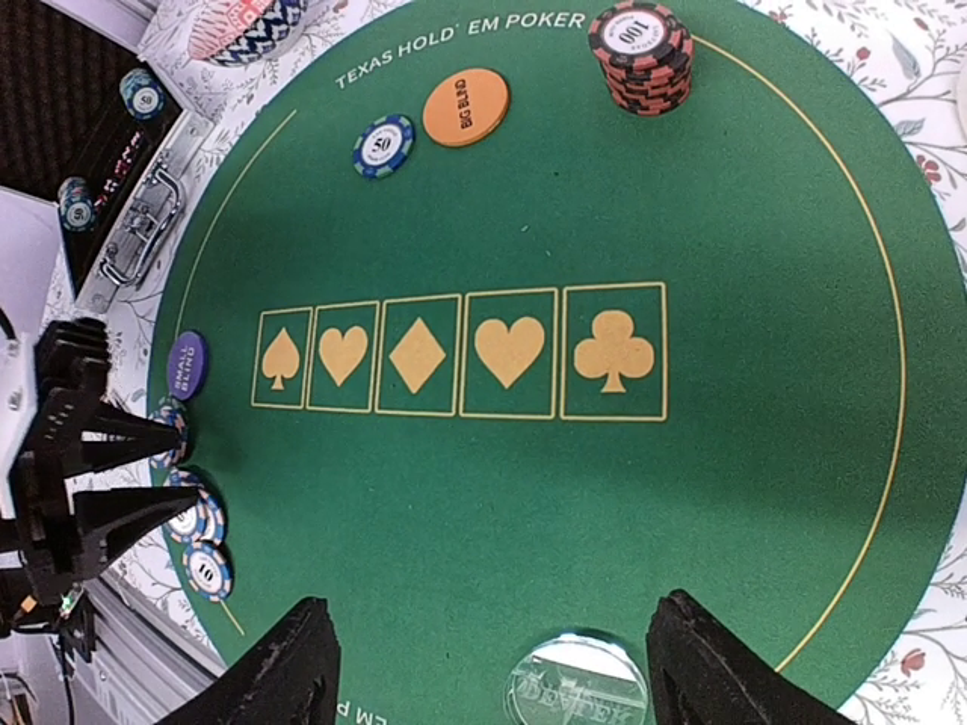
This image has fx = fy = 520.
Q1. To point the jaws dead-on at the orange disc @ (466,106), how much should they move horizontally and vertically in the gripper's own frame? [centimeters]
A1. Go 1.1 centimeters to the left and 10.2 centimeters up.

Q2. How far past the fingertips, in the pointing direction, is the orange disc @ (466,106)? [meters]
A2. The orange disc @ (466,106) is 0.217 meters ahead.

